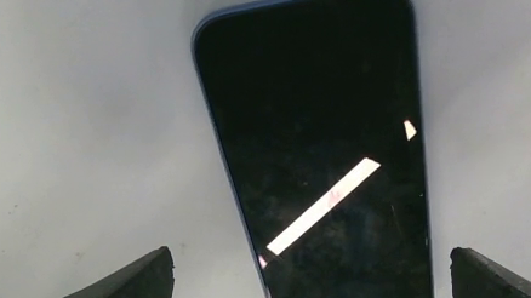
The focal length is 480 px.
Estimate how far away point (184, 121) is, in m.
0.164
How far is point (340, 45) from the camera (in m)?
0.146
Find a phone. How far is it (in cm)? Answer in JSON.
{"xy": [309, 74], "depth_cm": 15.0}
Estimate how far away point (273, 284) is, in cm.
19.6
